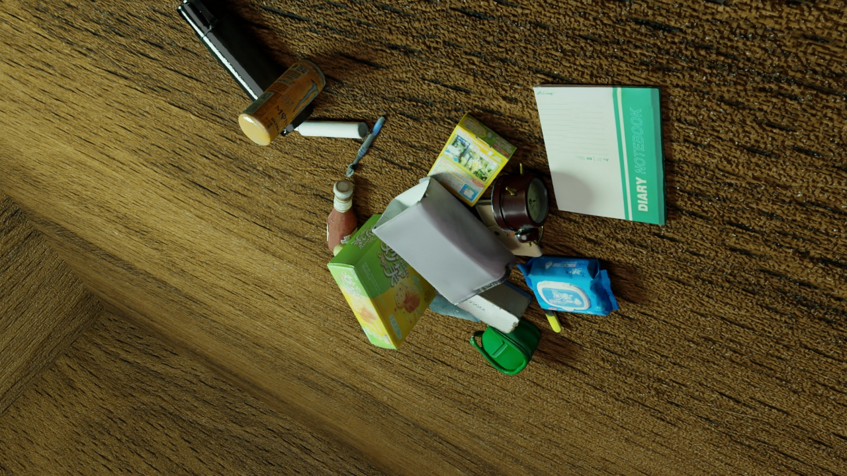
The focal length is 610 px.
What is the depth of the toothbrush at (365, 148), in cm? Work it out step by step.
Edge pixels: (384, 116), (346, 176)
Physical size across the line of sight ~ 11.9 cm
Size in pixels = sqrt((384 - 346)**2 + (176 - 116)**2) = 71 px
Distance = focal length * physical size / size in pixels = 610 * 11.9 / 71 = 102.2 cm
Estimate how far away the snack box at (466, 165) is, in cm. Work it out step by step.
Edge pixels: (492, 130), (449, 190)
Physical size across the line of sight ~ 10.8 cm
Size in pixels = sqrt((492 - 449)**2 + (190 - 130)**2) = 74 px
Distance = focal length * physical size / size in pixels = 610 * 10.8 / 74 = 89.0 cm
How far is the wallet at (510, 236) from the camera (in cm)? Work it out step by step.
Edge pixels: (476, 204), (537, 257)
Physical size across the line of sight ~ 12.9 cm
Size in pixels = sqrt((537 - 476)**2 + (257 - 204)**2) = 81 px
Distance = focal length * physical size / size in pixels = 610 * 12.9 / 81 = 97.1 cm
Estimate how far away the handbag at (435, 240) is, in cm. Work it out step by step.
Edge pixels: (397, 196), (496, 286)
Physical size across the line of sight ~ 21.5 cm
Size in pixels = sqrt((496 - 397)**2 + (286 - 196)**2) = 134 px
Distance = focal length * physical size / size in pixels = 610 * 21.5 / 134 = 97.9 cm
